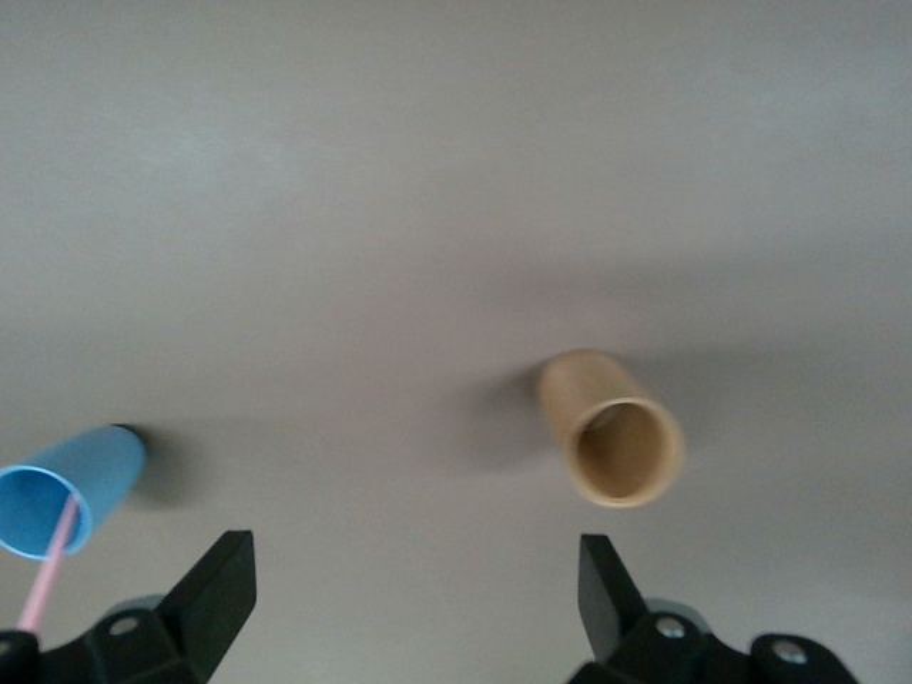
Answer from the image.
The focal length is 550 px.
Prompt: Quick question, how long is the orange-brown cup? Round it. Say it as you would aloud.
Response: Fourteen centimetres

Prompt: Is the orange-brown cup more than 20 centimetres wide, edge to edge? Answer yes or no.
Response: No

